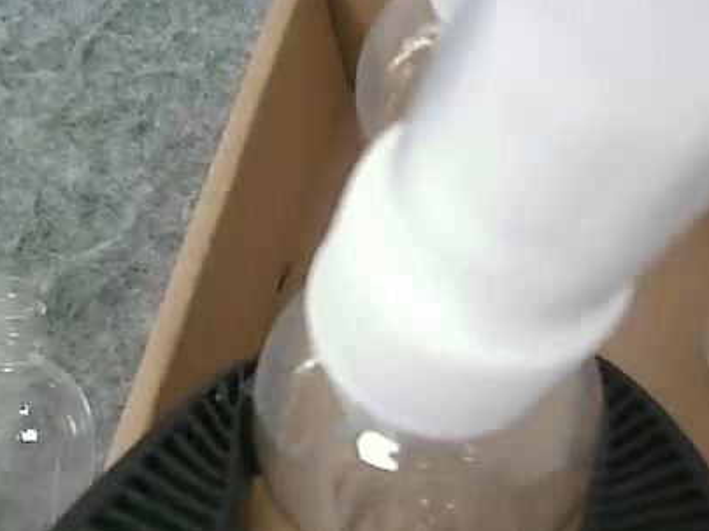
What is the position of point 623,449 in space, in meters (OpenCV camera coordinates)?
(0.036, 0.024, 0.104)

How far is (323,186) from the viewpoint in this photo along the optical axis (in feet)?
0.73

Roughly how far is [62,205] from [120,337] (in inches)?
1.77

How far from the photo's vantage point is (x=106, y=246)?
226 mm

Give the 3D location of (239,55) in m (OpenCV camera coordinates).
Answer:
(-0.036, -0.066, 0.250)

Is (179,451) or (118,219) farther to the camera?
(118,219)

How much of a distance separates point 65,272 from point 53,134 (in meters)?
0.05

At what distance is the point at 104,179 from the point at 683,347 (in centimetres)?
16.8

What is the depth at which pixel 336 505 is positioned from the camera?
10.3 cm

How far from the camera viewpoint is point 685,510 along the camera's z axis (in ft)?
0.30

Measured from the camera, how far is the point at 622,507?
0.10m

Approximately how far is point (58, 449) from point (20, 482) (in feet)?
0.04

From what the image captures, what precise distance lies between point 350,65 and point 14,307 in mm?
115

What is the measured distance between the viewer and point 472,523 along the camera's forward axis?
0.10m

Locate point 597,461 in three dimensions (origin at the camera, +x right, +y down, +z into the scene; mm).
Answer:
(32, 26, 104)

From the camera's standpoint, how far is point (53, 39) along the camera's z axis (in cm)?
25.4

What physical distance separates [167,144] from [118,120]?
0.058ft

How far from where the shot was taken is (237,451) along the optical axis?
0.11 metres

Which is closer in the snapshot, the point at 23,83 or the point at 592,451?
the point at 592,451

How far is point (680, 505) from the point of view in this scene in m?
0.09

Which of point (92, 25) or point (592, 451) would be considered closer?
point (592, 451)
